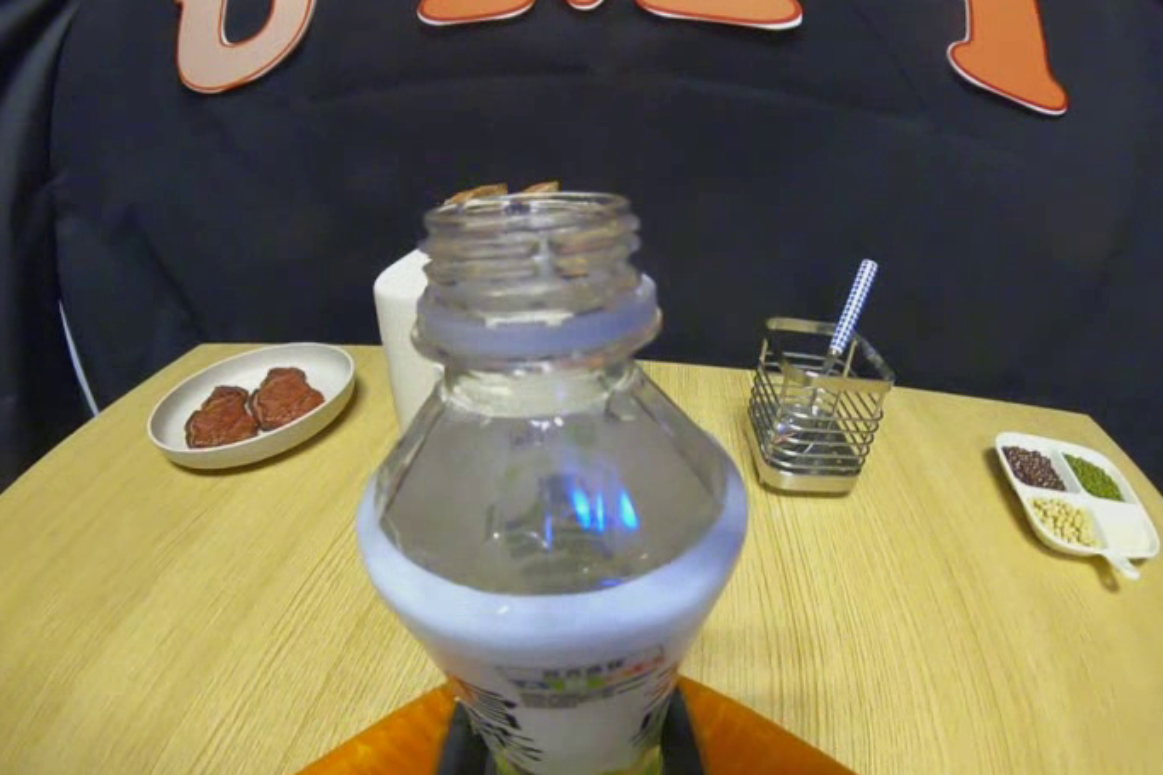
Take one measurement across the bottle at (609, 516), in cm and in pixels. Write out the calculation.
Actual size ≈ 5.5 cm
Edge pixels: (383, 464), (739, 547)
Apparent size = √((739 − 383)² + (547 − 464)²) = 366 px
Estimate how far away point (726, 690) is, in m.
0.222
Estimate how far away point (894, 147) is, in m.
0.346
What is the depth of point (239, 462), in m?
0.355
